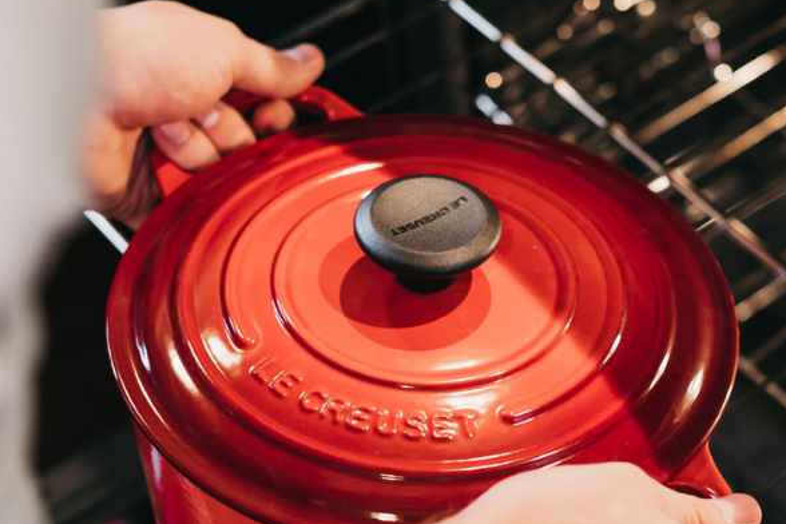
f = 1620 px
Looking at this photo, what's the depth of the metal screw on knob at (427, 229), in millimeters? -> It's about 589 mm away.
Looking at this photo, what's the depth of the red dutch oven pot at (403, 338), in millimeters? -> It's about 603 mm away.
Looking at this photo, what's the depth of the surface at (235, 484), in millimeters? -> It's about 585 mm away.
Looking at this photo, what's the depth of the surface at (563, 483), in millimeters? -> It's about 561 mm away.
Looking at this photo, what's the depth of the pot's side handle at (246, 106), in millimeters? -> It's about 762 mm away.
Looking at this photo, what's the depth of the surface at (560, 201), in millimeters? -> It's about 652 mm away.
